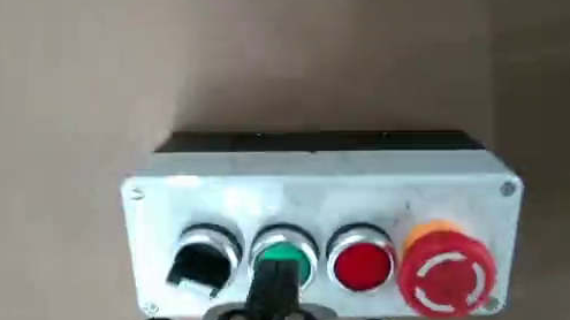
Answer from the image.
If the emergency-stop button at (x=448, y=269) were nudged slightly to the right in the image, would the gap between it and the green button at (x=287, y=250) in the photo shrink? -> No.
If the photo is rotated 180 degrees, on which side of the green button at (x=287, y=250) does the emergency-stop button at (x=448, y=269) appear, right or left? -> Left.
